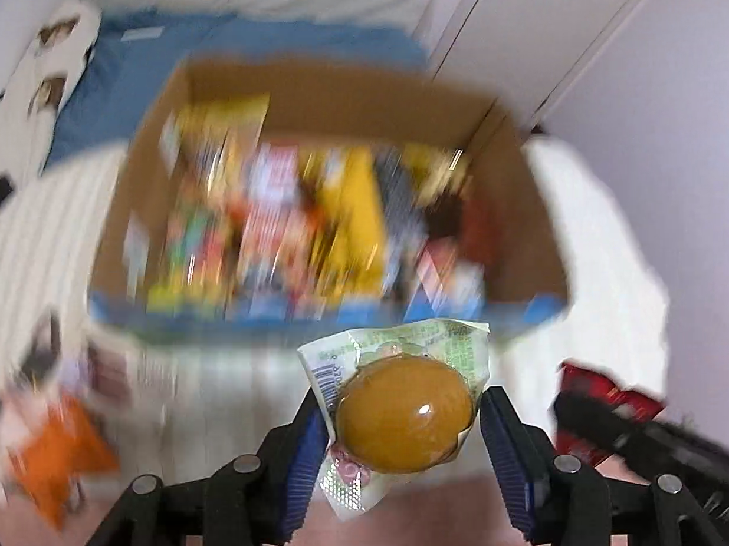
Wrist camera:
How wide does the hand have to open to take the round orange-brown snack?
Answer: 42 millimetres
